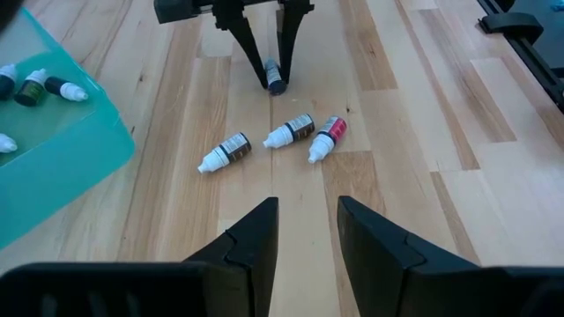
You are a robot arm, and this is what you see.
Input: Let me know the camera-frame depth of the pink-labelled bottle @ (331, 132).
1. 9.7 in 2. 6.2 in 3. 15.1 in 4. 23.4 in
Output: 1. 9.7 in
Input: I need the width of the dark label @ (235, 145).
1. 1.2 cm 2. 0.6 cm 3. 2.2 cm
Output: 3. 2.2 cm
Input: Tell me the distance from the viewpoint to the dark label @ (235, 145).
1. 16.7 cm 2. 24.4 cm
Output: 2. 24.4 cm
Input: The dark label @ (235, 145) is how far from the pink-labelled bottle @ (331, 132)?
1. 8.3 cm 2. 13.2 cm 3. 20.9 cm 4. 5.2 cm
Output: 1. 8.3 cm
